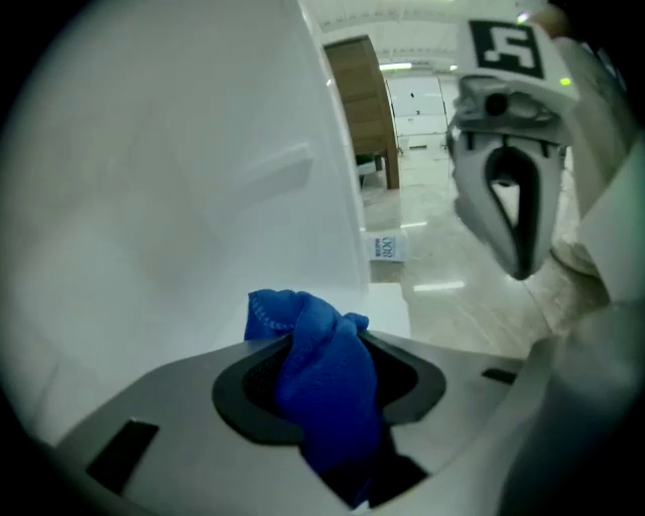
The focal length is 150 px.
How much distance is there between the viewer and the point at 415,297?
0.22m

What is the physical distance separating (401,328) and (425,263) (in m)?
0.18

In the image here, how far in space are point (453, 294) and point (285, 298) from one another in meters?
0.25

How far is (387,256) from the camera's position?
27.9 centimetres

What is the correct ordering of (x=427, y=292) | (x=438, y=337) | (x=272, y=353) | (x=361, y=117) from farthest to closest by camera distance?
(x=361, y=117) → (x=427, y=292) → (x=438, y=337) → (x=272, y=353)

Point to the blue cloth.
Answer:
(326, 368)

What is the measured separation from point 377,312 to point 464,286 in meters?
0.18

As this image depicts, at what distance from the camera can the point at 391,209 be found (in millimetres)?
501

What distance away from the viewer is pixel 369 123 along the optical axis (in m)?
0.53

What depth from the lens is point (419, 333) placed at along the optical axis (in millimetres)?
174

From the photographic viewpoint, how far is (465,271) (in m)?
0.22

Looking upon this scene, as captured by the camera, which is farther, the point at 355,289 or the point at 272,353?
the point at 355,289

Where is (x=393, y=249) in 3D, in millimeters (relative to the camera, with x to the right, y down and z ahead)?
(131, -14, 271)

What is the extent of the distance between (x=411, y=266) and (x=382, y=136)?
0.61 m

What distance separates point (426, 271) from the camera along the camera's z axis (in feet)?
0.82

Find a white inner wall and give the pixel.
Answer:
[180,181]

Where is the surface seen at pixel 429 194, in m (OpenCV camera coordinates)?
(0.447, -0.267, 0.540)

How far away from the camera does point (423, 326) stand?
0.18m

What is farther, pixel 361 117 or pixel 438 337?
pixel 361 117
